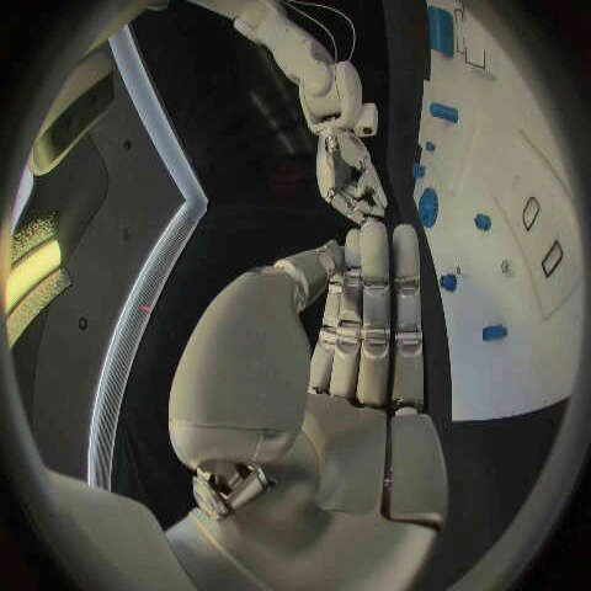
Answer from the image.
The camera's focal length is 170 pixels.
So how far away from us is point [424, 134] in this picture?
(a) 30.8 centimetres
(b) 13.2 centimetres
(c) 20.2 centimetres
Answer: (c)
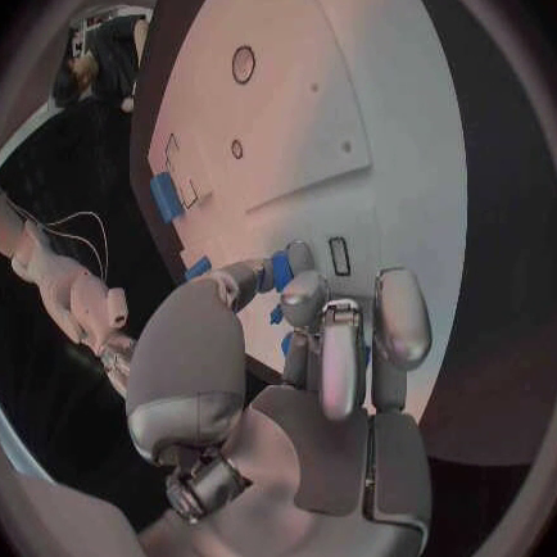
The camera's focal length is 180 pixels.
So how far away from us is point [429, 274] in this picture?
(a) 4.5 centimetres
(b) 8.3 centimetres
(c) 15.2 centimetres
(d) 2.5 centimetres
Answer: (b)
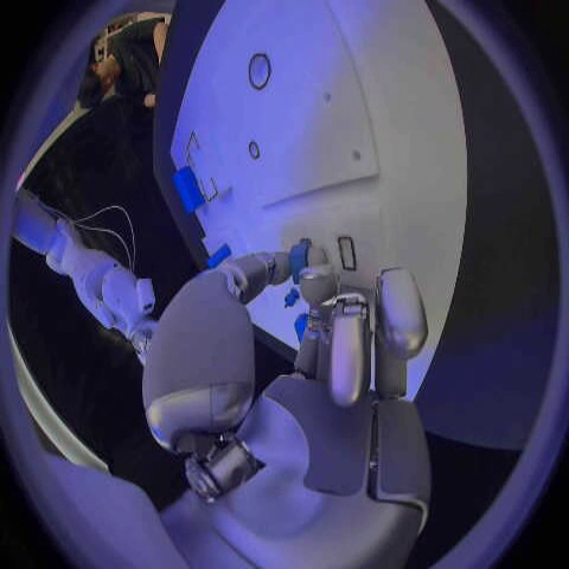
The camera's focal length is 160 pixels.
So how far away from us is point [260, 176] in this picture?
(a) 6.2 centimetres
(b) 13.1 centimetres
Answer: (b)
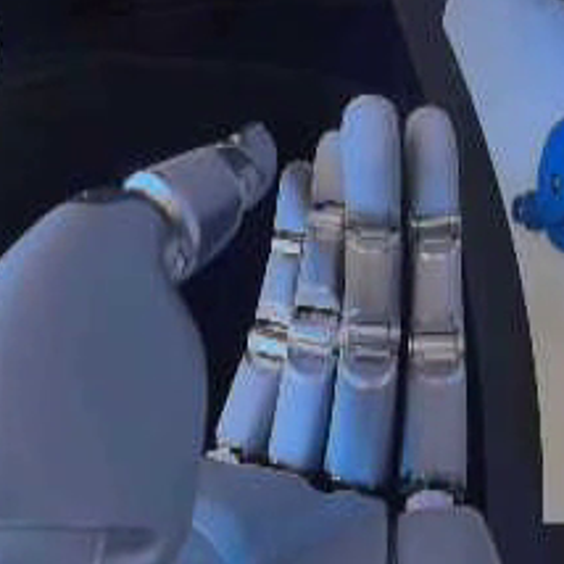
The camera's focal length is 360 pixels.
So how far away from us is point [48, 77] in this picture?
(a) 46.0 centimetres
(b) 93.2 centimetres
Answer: (b)
